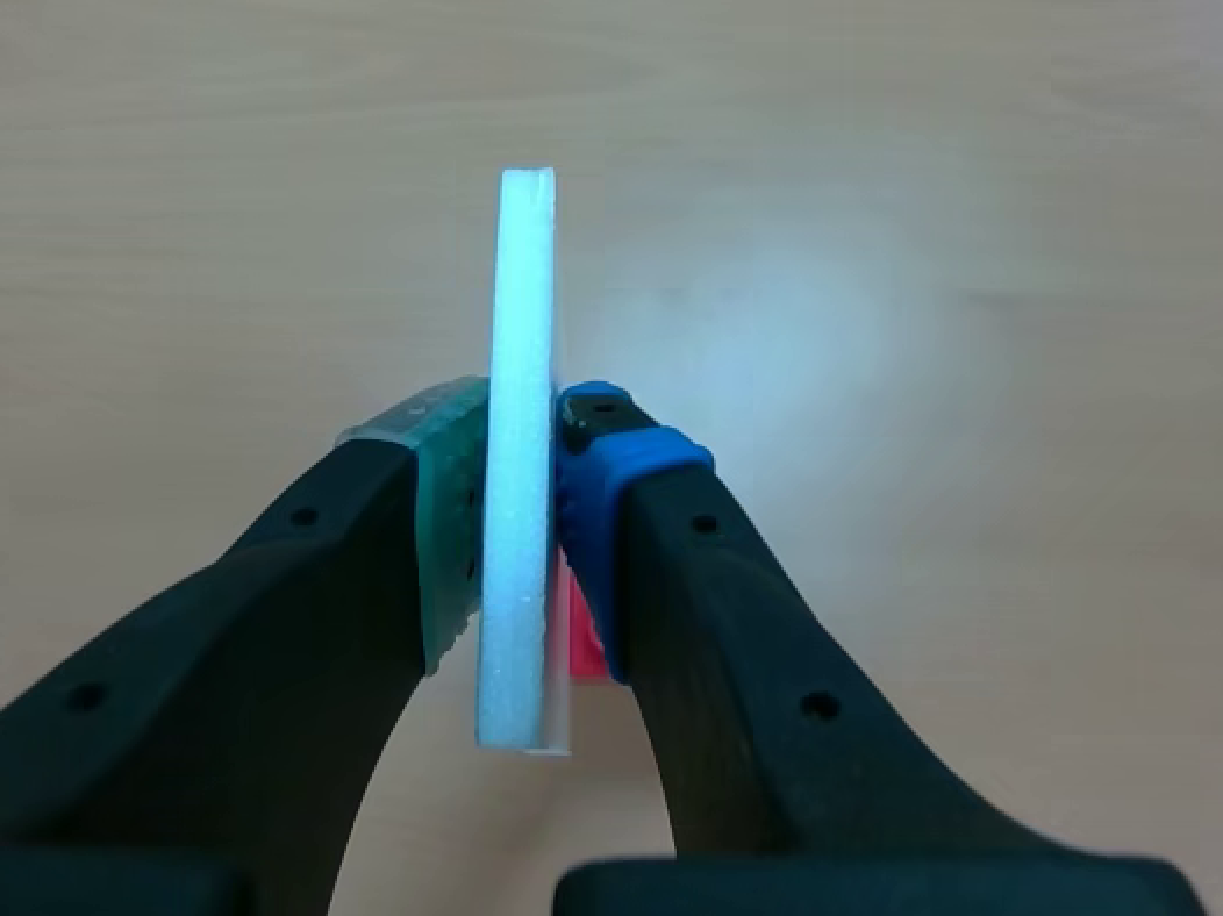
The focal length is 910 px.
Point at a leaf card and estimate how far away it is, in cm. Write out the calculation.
Position in the image: (526, 284)
Edge pixels: (520, 749), (539, 168)
Span in the image = √((539 - 520)² + (749 - 168)²) = 581 px
Actual span ≈ 7.1 cm
Distance = focal length · actual span / span in the image = 910 · 7.1 / 581 = 11.1 cm
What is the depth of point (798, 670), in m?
0.07
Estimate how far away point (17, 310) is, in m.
0.24
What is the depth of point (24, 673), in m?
0.20
